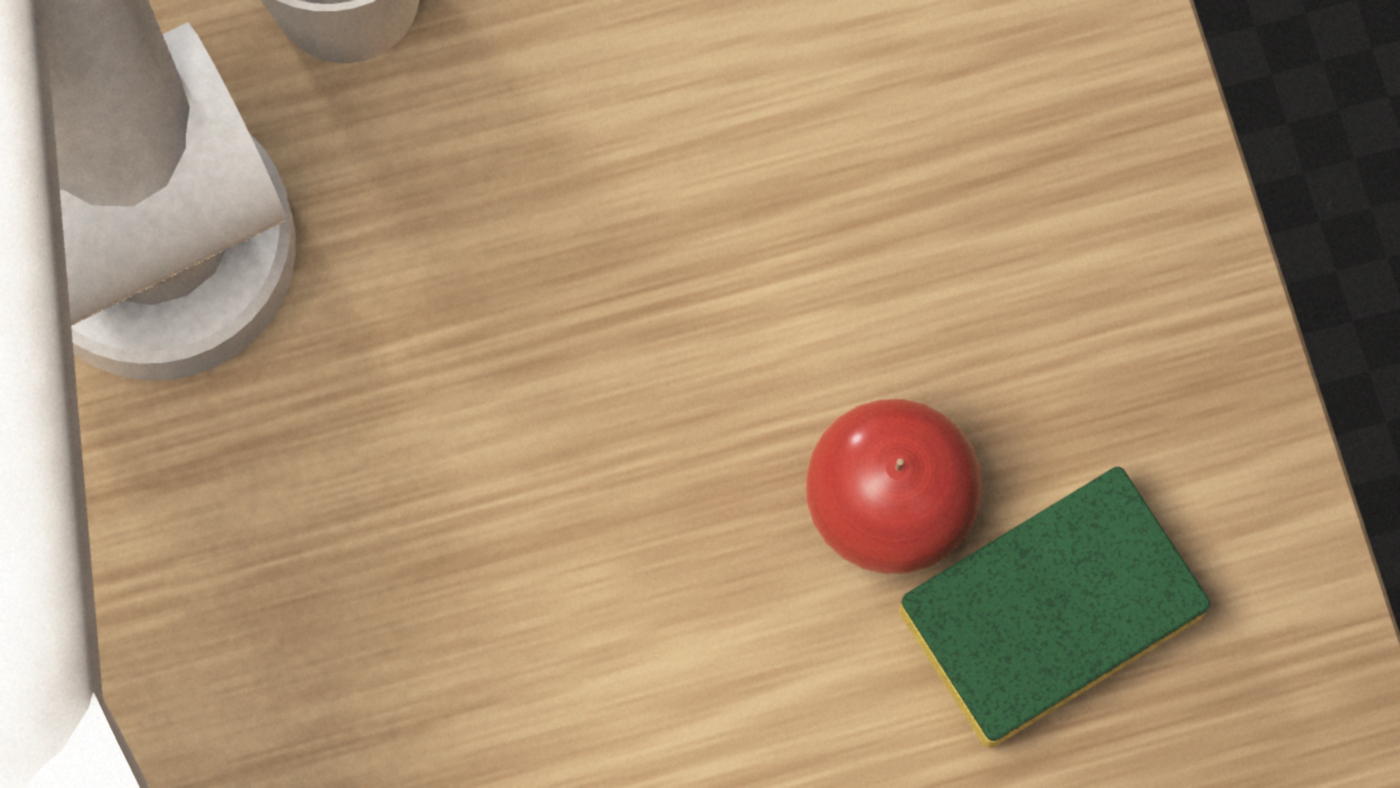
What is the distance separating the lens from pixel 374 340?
5.521ft

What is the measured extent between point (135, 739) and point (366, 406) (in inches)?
6.44

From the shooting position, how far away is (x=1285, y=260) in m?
2.51

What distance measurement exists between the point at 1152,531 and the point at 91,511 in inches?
16.82

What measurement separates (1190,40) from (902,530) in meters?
0.26

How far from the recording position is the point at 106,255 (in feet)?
5.10

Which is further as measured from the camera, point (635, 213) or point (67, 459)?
point (635, 213)

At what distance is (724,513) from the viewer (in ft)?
5.47

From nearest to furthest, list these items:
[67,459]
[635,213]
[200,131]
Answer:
1. [67,459]
2. [200,131]
3. [635,213]

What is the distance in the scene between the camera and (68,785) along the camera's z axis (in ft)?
4.56

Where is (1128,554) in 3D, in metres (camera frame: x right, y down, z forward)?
(0.171, 0.064, 1.640)

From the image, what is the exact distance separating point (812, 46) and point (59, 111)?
0.36 metres

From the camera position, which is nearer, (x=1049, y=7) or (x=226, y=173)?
(x=226, y=173)

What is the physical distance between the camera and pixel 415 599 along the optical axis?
1.66 m

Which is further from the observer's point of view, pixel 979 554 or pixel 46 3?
pixel 979 554

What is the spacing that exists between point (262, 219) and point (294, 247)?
0.10 m

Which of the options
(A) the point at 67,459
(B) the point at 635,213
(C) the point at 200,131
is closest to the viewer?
(A) the point at 67,459

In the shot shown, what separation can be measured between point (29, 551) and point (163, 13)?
40.2cm

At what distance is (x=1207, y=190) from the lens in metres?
1.70

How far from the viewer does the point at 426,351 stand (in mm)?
1682

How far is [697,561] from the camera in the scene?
166.2 cm

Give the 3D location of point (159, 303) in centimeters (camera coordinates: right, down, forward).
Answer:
(-21.7, -3.6, 164.9)

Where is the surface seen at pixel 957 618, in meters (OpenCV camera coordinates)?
(0.102, 0.089, 1.633)
